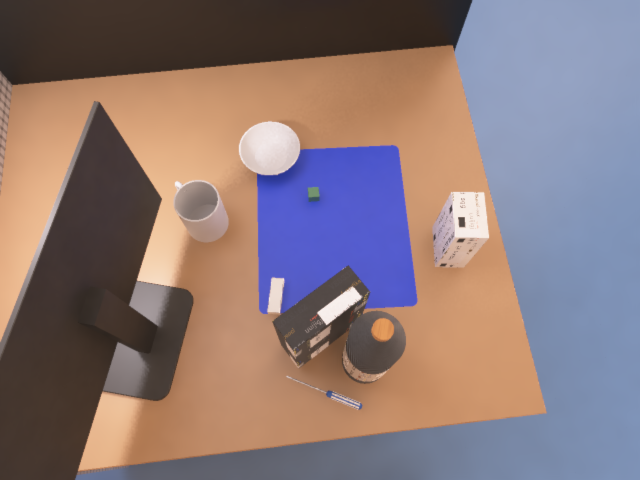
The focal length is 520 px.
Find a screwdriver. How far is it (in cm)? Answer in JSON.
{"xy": [335, 396], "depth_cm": 98.0}
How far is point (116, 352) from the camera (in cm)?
101.0
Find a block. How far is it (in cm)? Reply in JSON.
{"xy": [276, 296], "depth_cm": 104.2}
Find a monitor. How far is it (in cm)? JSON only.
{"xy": [85, 317], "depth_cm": 76.1}
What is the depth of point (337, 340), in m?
1.030
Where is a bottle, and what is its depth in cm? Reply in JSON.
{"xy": [373, 346], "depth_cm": 75.3}
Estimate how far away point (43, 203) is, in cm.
113.2
